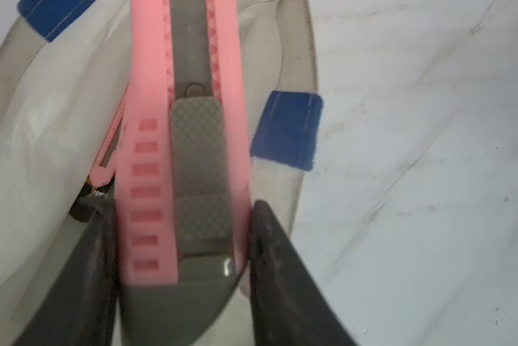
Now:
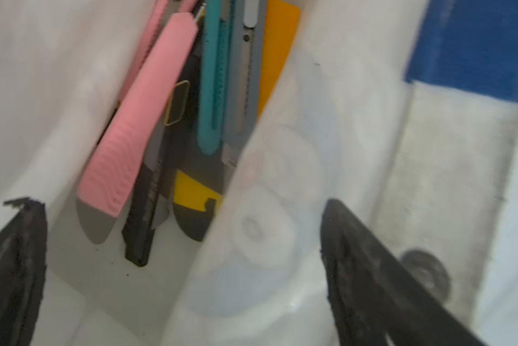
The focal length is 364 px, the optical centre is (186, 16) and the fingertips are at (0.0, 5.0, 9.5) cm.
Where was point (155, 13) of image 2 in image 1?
[117, 103]
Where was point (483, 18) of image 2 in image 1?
[286, 117]
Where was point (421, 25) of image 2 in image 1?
[260, 120]
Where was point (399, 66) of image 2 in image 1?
[247, 146]
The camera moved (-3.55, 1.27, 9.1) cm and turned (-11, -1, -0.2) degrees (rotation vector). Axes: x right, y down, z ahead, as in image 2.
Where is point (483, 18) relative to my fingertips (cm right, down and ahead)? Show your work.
Same point in image 1: (286, 117)
Lens distortion: small
With the camera's turn undone = (286, 117) rotated by (11, 1, 0.2) degrees = (289, 45)
Disparity in x = 289 − 483 = -194 px
Pixels from centre = 289 − 186 = 103 px
Depth = (focal length × move right − pixels from centre × move ahead) / disparity = (364 × (-3.55) − 103 × 9.1) / (-194) = (-1292.2 − 937.3) / (-194) = -2229.5 / (-194) = 11.5 cm
Right of the camera = (x − centre x) × depth / focal length = (483 − 186) × 11.5 / 364 = 9.4 cm
Down from the camera = (y − centre y) × depth / focal length = (18 − 16) × 11.5 / 364 = 0.1 cm
Offset = (right, down, depth) − fingertips = (9.4, 0.1, 11.5) − (0.0, 5.0, 9.5) = (9.4, -4.9, 2.0) cm
If I closed now, would that point be between the fingertips? no
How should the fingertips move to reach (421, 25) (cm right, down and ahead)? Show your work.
Same point in image 1: (260, 120)
Lens distortion: small
With the camera's turn undone = (260, 120) rotated by (11, 1, 0.2) degrees = (264, 48)
Disparity in x = 264 − 421 = -157 px
Pixels from centre = 264 − 186 = 78 px
Depth = (focal length × move right − pixels from centre × move ahead) / disparity = (364 × (-3.55) − 78 × 9.1) / (-157) = (-1292.2 − 709.8) / (-157) = -2002 / (-157) = 12.8 cm
Right of the camera = (x − centre x) × depth / focal length = (421 − 186) × 12.8 / 364 = 8.3 cm
Down from the camera = (y − centre y) × depth / focal length = (25 − 16) × 12.8 / 364 = 0.3 cm
Offset = (right, down, depth) − fingertips = (8.3, 0.3, 12.8) − (0.0, 5.0, 9.5) = (8.3, -4.7, 3.3) cm
If I closed now, would that point be between the fingertips? no
